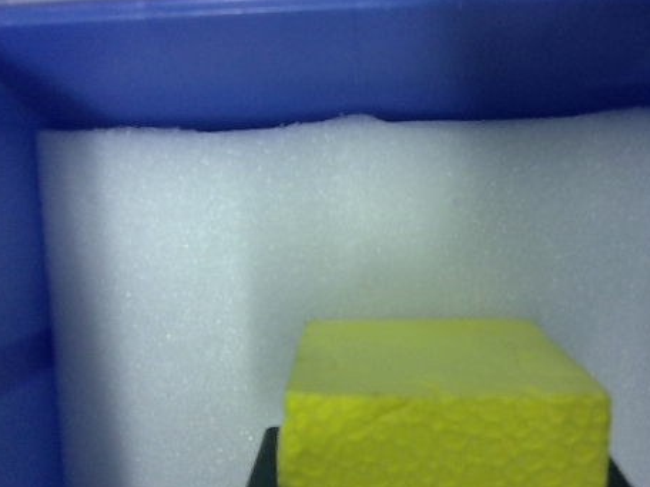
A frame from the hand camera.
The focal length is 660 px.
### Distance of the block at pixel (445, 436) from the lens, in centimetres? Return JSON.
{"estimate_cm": 11}

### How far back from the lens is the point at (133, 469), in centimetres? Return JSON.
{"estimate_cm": 19}

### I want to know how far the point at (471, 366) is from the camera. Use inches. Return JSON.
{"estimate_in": 5}

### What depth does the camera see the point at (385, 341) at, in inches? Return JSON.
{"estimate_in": 6}

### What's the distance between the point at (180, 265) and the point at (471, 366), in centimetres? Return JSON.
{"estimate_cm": 9}

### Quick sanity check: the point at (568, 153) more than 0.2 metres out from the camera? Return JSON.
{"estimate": false}

